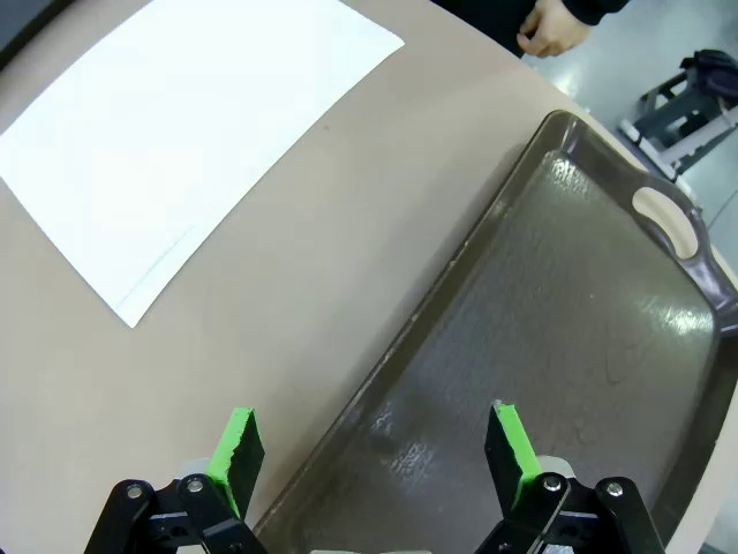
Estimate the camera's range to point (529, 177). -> It's roughly 28.8 centimetres from the lens.
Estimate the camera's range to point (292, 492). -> It's roughly 20.4 centimetres from the lens.
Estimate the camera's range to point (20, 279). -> It's roughly 22.2 centimetres from the lens.
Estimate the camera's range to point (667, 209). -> It's roughly 30.7 centimetres from the lens.
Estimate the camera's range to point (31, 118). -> It's roughly 24.2 centimetres from the lens.
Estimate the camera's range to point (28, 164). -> It's roughly 23.6 centimetres from the lens.
